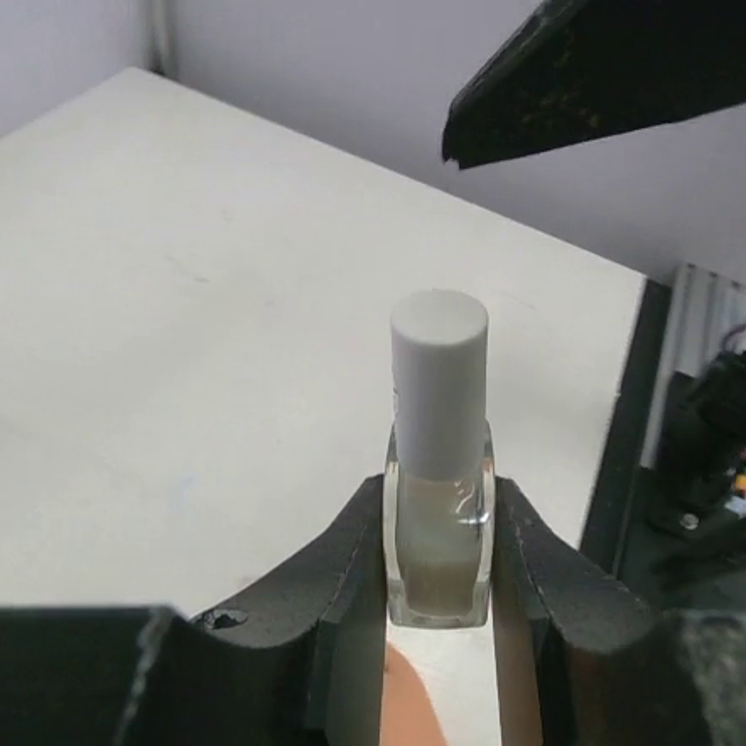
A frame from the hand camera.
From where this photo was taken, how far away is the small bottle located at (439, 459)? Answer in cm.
11.5 cm
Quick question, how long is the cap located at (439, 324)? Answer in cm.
3.3 cm
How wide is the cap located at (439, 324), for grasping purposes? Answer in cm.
1.5 cm
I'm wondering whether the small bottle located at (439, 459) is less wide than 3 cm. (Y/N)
Y
